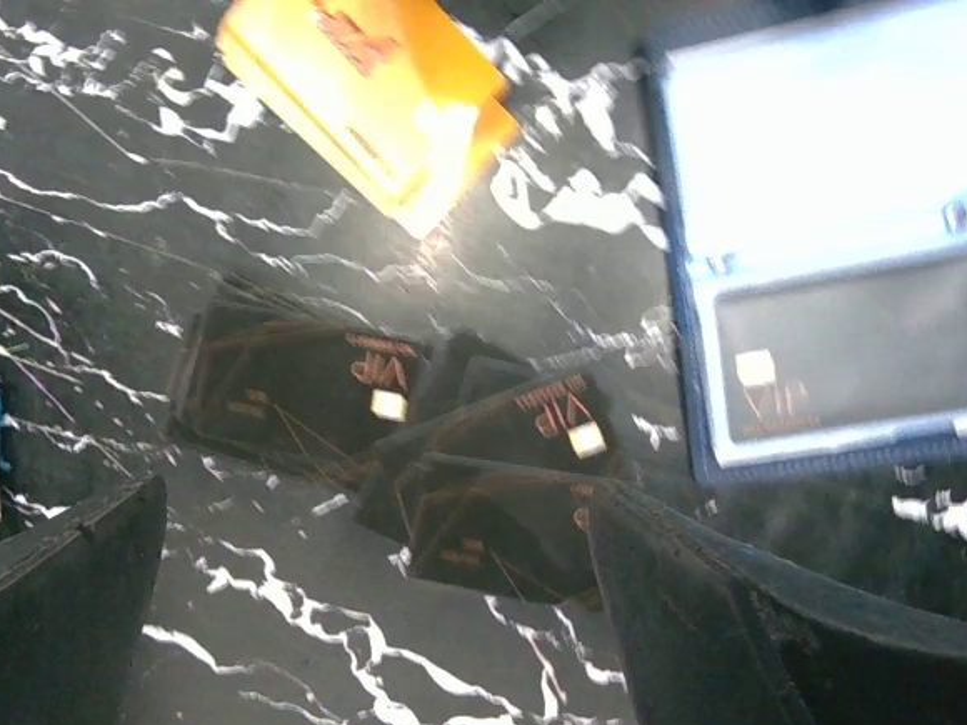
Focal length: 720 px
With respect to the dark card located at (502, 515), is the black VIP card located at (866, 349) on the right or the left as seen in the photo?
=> Right
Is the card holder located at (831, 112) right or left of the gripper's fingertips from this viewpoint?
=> Right
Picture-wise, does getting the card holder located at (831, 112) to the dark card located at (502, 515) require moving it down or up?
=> Down
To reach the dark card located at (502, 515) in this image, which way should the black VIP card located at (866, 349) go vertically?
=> Down
